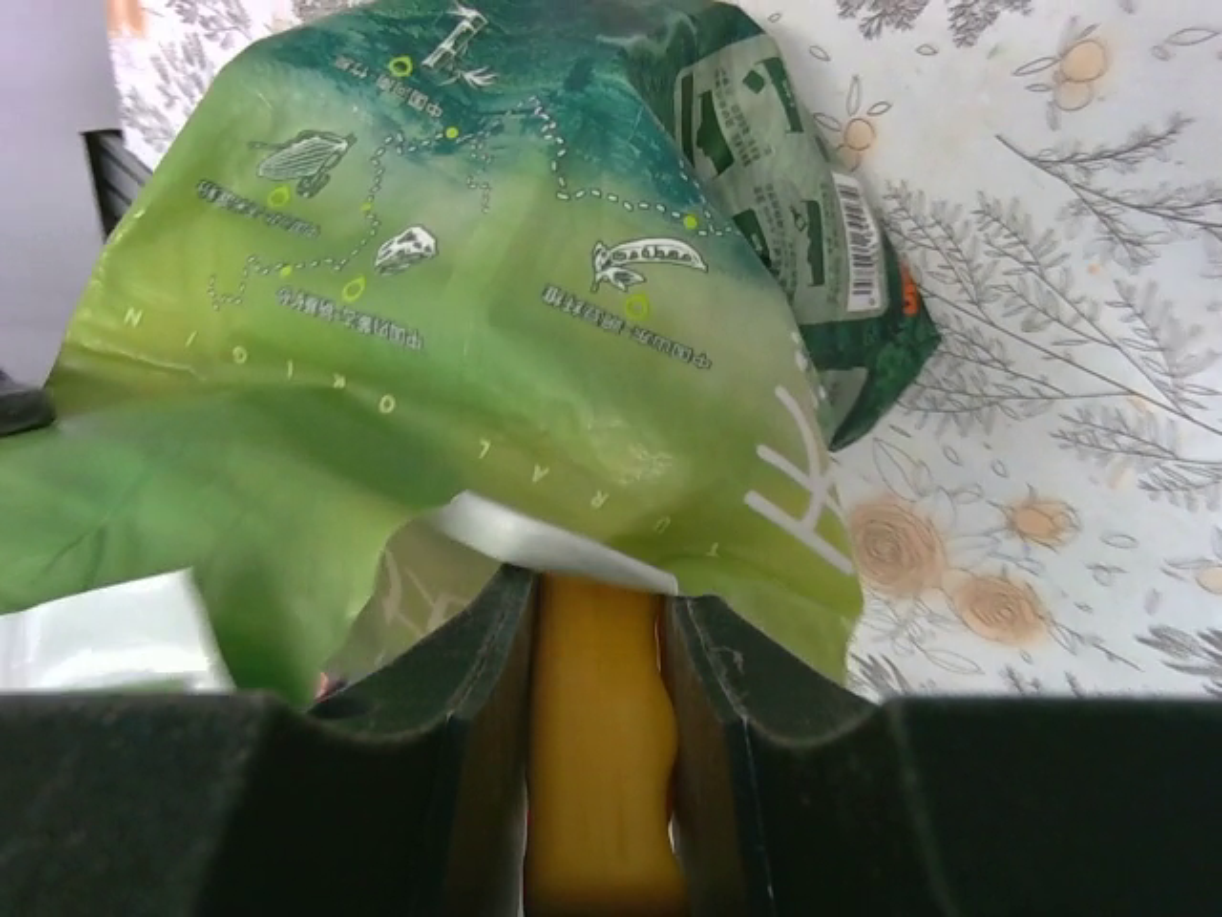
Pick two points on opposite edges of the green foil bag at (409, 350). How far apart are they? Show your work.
Real span ≈ 23.9 cm
Edge pixels: (63, 350), (927, 350)
Apparent span = 927 - 63 = 864 px
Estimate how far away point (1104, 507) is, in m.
0.23
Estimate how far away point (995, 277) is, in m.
0.22
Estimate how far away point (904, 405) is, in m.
0.26
